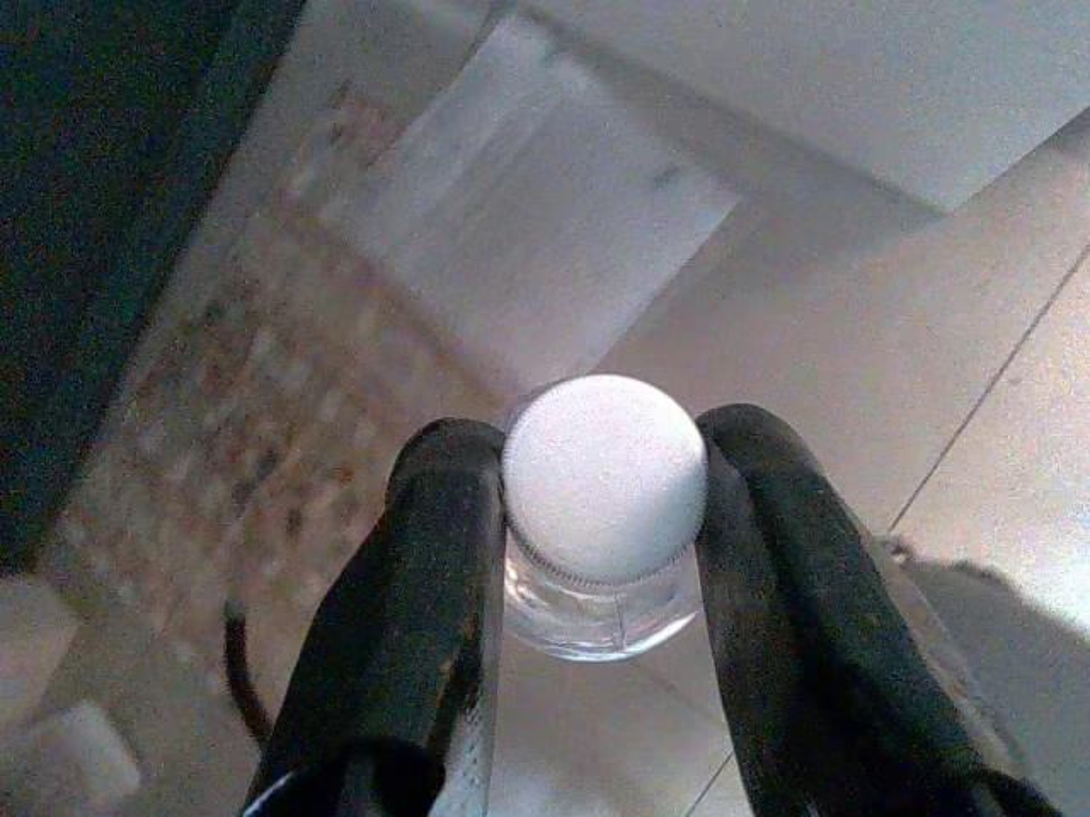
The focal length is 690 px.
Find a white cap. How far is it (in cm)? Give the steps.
Pixel: (603, 455)
Opposite edges: (604, 375), (604, 582)
Apparent size = 582 − 375 = 207 px
Actual size ≈ 2.6 cm
Depth = focal length × actual size ÷ apparent size = 690 × 2.6 ÷ 207 = 8.7 cm
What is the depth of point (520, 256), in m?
0.68
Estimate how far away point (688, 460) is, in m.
0.08
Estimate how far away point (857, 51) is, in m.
0.43
